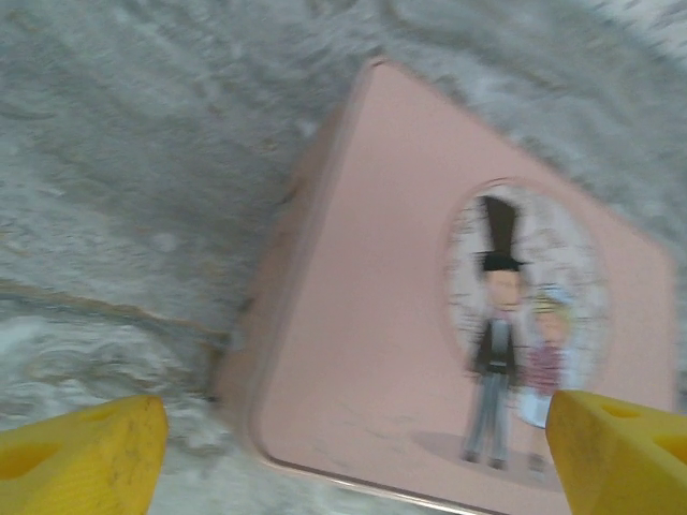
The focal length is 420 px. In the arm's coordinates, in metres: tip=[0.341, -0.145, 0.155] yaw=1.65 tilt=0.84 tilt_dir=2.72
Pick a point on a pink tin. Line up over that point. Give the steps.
Pink tin: pixel (442, 283)
Going straight down, the gripper lands at: (276, 402)
Error right in the picture ≈ 0.071 m
Error up in the picture ≈ 0.047 m
Picture right, in the arm's axes = (cos(yaw), sin(yaw)) = (cos(1.65), sin(1.65)) = (-0.079, 0.997)
Picture up, in the arm's axes = (-sin(yaw), cos(yaw)) = (-0.997, -0.079)
Move = error right × picture right + error up × picture up = 0.071 × (-0.079, 0.997) + 0.047 × (-0.997, -0.079) = (-0.052, 0.067) m
New position = tip + move = (0.341, -0.145) + (-0.052, 0.067) = (0.289, -0.078) m
Length of the move = √((-0.052)² + 0.067²) = 0.085 m
Lined up before moving (within 0.02 m)? 0.085 ≥ 0.02, so no
